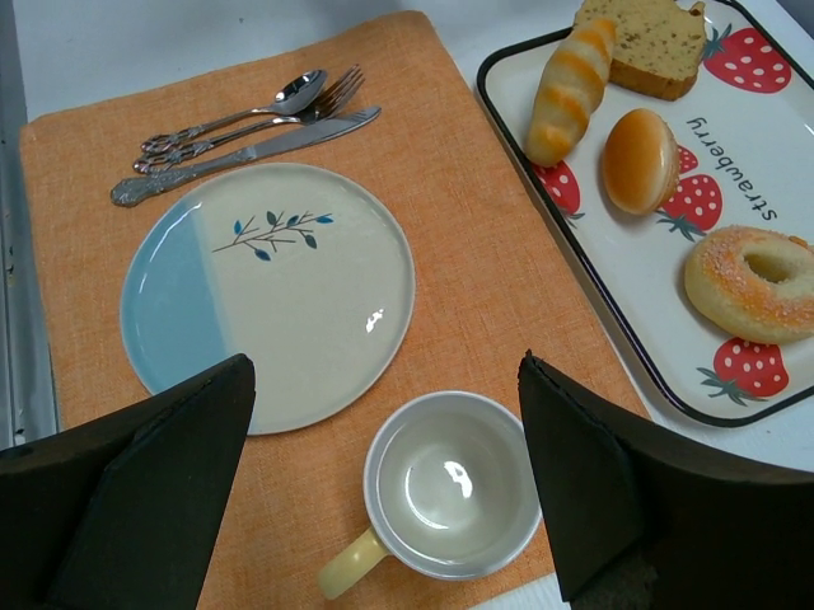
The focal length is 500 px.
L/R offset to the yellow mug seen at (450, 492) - right by 33 mm
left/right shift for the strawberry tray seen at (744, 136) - right by 291 mm
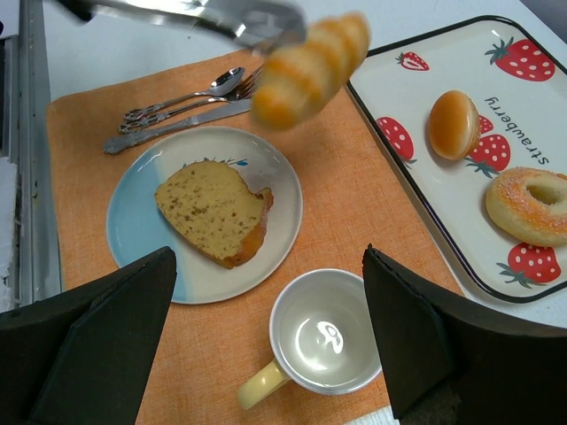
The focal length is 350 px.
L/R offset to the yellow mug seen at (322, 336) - right by 41 mm
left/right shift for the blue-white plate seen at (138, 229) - left by 149 mm
